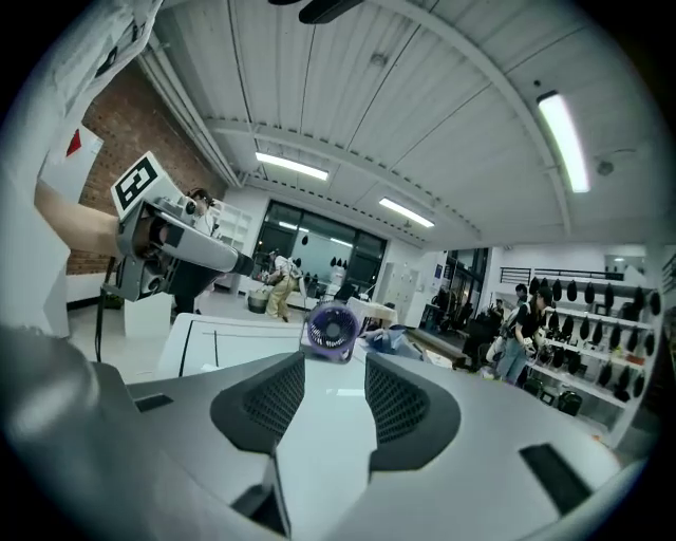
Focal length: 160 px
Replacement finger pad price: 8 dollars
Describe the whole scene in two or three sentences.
A wide, round fisheye view shows a bright indoor workspace with a pale ribbed ceiling and long lights. Two dark textured gripper fingers are in front, with a small purple fan on a white surface beyond them. Several people stand in the background, and shelves with rows of dark objects line the right side.
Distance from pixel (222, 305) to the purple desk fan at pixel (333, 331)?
9.6 feet
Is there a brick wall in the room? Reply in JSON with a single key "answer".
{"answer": "yes"}
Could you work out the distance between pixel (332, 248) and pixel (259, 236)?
6.4 feet
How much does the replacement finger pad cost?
The replacement finger pad costs 8 dollars.
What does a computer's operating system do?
It manages the computer's hardware and lets other programs run on it.
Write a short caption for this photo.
Gripper view of a busy workspace
